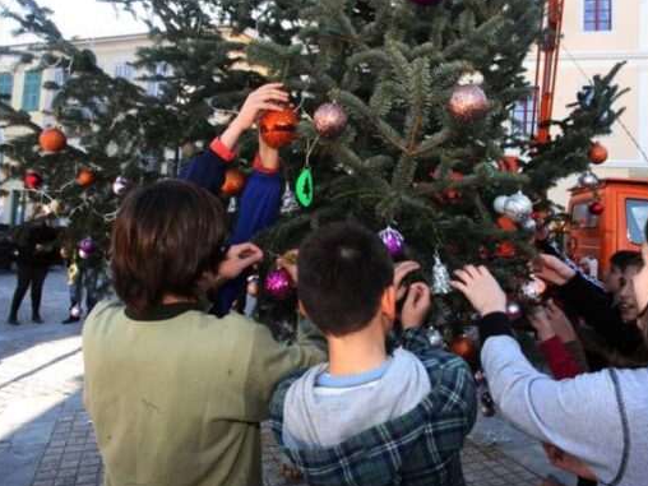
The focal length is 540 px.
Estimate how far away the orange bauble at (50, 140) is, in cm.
280.7
